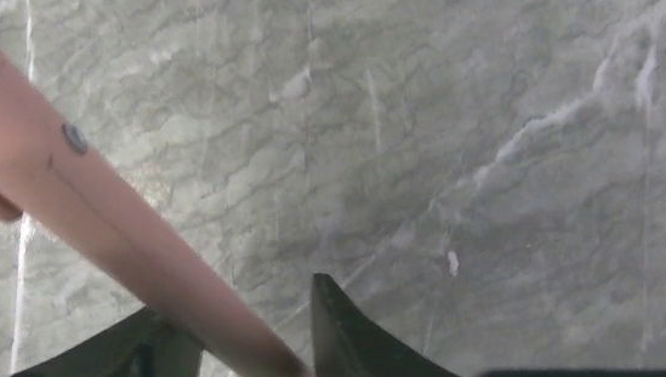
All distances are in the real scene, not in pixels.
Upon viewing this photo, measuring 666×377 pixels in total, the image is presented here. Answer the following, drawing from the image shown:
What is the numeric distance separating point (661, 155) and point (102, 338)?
19.6 centimetres

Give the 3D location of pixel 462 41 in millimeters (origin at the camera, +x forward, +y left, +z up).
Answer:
(192, -44, 51)

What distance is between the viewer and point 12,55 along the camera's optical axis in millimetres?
177

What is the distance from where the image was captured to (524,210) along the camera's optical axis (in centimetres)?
19.5

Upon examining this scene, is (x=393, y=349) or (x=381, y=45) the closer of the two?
(x=393, y=349)

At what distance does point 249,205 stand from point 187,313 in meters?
0.091

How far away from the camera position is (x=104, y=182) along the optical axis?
7.0 centimetres

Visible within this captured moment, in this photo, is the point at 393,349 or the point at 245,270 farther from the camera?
the point at 245,270

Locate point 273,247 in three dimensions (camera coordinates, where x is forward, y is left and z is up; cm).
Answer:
(18.7, 2.2, -2.1)

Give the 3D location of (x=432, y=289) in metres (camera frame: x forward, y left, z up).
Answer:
(0.192, -0.035, -0.036)

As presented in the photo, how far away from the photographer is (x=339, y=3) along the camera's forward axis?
0.616 feet

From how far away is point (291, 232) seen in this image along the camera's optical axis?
18.7 centimetres

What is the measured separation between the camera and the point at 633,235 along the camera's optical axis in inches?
7.83

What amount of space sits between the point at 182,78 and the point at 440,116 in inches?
3.62

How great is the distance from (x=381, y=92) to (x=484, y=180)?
0.048 metres

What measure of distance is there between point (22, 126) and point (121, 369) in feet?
0.125

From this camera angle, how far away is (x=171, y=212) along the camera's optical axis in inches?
7.22

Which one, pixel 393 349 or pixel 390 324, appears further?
pixel 390 324

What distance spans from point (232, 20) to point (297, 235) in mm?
79

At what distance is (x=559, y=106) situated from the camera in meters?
0.196

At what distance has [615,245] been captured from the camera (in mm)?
198
